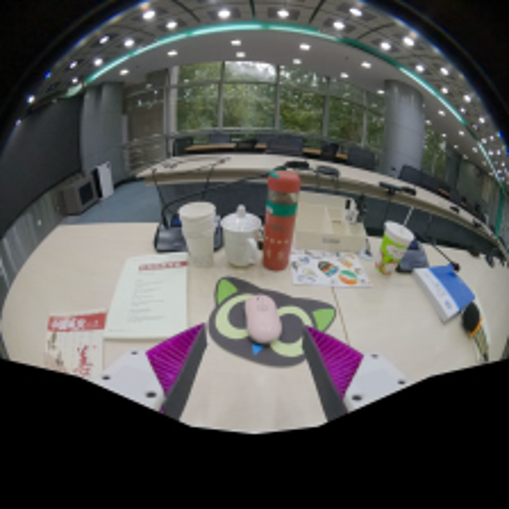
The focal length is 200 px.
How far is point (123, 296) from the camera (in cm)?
35.6
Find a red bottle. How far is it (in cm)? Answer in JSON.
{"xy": [282, 187], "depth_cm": 36.1}
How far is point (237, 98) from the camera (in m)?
3.67
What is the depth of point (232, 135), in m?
4.22
